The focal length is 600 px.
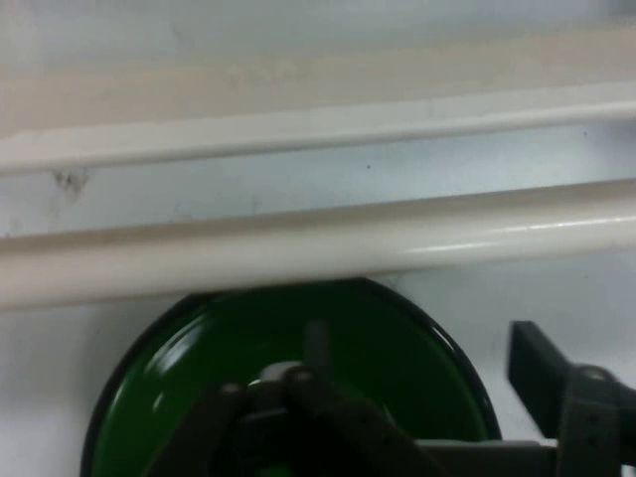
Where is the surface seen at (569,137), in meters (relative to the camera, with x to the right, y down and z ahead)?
(0.136, -0.054, 0.329)

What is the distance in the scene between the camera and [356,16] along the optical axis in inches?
12.78

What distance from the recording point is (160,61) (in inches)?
12.47

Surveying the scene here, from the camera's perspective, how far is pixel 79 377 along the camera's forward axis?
0.954 feet

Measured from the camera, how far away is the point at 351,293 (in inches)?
10.43

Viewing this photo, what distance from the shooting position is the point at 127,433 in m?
0.25

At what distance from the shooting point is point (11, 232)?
312 millimetres

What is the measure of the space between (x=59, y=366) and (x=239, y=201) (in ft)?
0.39

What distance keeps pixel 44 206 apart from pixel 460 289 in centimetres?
22.0

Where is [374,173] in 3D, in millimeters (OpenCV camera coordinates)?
(30, -34, 319)

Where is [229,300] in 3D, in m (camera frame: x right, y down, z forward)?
(-0.039, 0.027, 0.262)

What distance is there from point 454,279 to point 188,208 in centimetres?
14.4

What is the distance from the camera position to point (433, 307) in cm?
30.7

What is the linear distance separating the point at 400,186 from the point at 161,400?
0.523ft

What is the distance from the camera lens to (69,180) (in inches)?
12.54

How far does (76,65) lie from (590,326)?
297 mm

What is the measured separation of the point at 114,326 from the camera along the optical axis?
0.29 m

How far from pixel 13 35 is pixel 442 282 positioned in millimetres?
259
